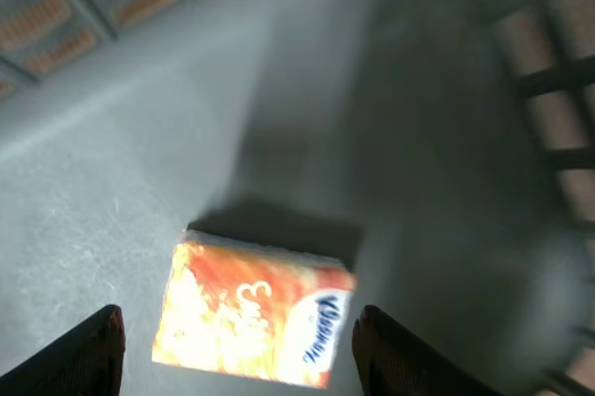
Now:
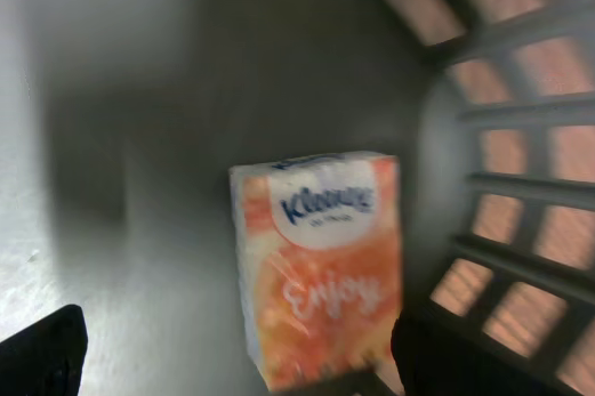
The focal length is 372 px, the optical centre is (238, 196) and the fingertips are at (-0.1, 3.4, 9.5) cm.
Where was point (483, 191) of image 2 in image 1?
[586, 344]
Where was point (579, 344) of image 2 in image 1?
out of view
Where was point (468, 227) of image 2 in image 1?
[563, 368]
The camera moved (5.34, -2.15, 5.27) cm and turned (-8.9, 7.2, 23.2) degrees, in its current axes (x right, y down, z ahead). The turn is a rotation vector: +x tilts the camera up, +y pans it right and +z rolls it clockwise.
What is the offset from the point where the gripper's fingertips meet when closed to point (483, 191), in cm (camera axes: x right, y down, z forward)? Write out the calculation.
Same point in image 1: (586, 344)
Lens distortion: small
Corrected for the turn = (586, 344) rotated by (8.9, -7.2, -23.2) degrees = (517, 150)
Disparity in y = 150 - 191 = -41 px
Pixels from centre = 150 - 196 = -46 px
Depth = (focal length * move down - pixels from centre * move ahead) / disparity = (372 * (-2.15) - (-46) * 5.27) / (-41) = (-799.8 - (-242.42)) / (-41) = -557.38 / (-41) = 13.6 cm
Right of the camera = (x - centre x) * depth / focal length = (483 - 238) * 13.6 / 372 = 9.0 cm
Down from the camera = (y - centre y) * depth / focal length = (191 - 196) * 13.6 / 372 = -0.2 cm
Offset = (right, down, depth) - fingertips = (9.0, -0.2, 13.6) - (-0.1, 3.4, 9.5) = (9.1, -3.6, 4.1) cm
Would the fingertips close on that exact spot? no
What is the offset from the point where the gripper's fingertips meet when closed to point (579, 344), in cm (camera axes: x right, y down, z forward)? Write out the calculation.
Same point in image 1: out of view, so can't triangulate
Estimated depth ~ 10.0 cm
Right of the camera ~ 9.3 cm
Down from the camera ~ 4.0 cm
Offset = (right, down, depth) - fingertips = (9.3, 4.0, 10.0) - (-0.1, 3.4, 9.5) = (9.4, 0.6, 0.5) cm
Would the fingertips close on that exact spot? no
